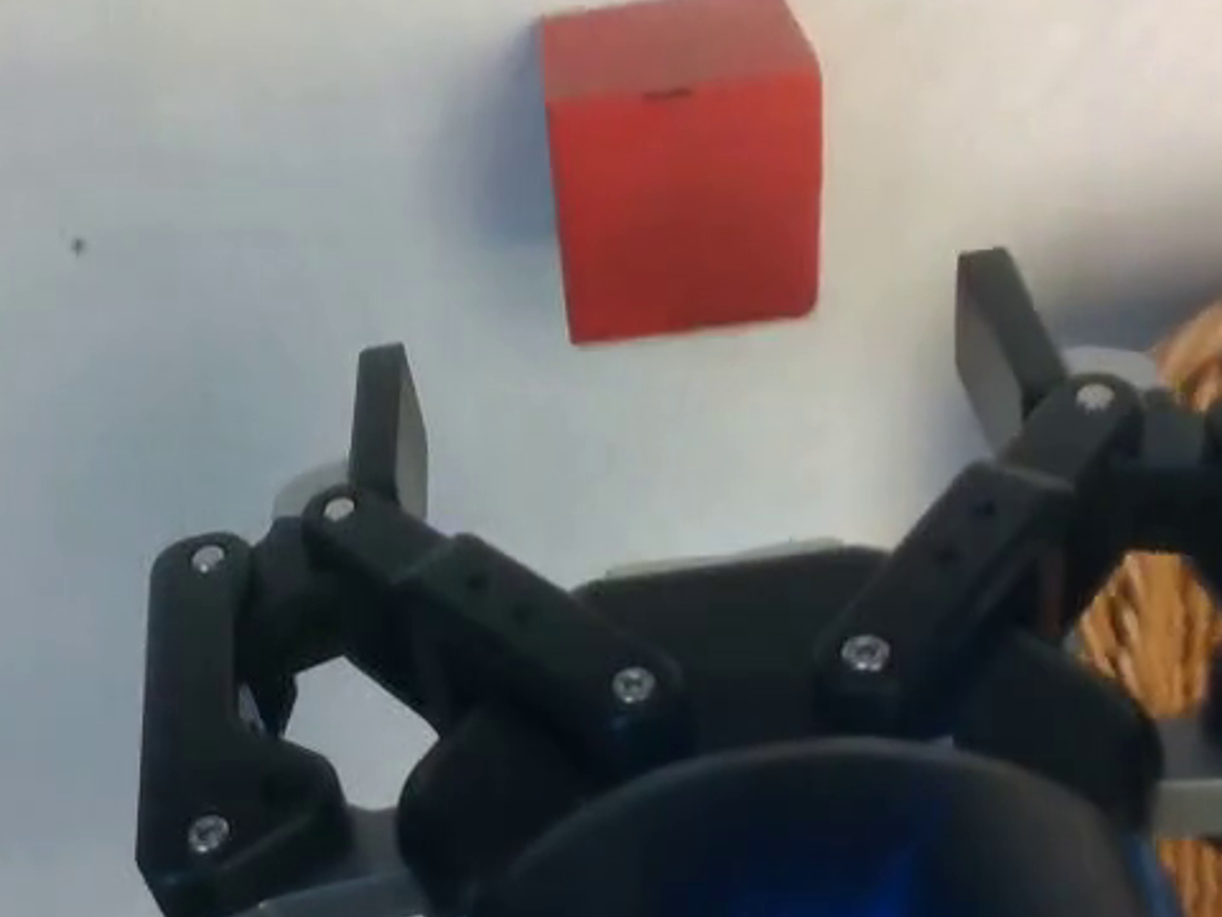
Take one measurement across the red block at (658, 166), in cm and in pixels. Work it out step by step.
True span ~ 4.9 cm
Edge pixels: (553, 178), (824, 148)
Span in pixels = sqrt((824 - 553)**2 + (178 - 148)**2) = 273 px
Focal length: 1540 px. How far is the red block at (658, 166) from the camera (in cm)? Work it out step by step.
Distance = focal length * true span / span in pixels = 1540 * 4.9 / 273 = 27.6 cm
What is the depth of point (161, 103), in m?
0.326
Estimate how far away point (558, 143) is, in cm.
27.8
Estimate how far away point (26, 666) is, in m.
0.413
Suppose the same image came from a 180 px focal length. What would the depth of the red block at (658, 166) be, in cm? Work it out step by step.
Distance = focal length * true span / span in pixels = 180 * 4.9 / 273 = 3.2 cm
